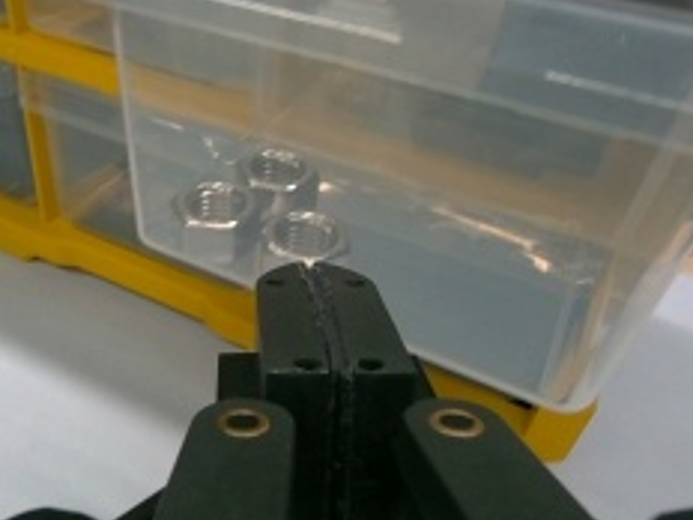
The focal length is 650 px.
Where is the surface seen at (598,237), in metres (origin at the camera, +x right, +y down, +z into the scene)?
(0.045, -0.004, 0.126)

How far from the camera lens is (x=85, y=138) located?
0.913 feet

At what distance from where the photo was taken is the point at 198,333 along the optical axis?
0.299 meters

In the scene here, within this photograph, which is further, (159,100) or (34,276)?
(34,276)

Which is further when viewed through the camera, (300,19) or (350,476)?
(300,19)

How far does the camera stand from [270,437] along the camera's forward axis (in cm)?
6.8

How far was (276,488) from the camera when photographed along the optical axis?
0.060 meters

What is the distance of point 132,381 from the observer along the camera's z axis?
271 millimetres

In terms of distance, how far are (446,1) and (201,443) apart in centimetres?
7.0

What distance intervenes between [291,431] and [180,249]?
99 mm

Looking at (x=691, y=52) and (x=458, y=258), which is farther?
(x=458, y=258)

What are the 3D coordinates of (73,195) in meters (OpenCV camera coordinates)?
(-0.132, -0.031, 0.300)

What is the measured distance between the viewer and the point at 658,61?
0.295 ft

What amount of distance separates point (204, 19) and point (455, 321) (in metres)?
0.077

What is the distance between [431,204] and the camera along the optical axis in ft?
0.446

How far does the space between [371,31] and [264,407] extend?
2.39 inches

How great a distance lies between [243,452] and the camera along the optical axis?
6.5cm

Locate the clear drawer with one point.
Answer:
(458, 112)
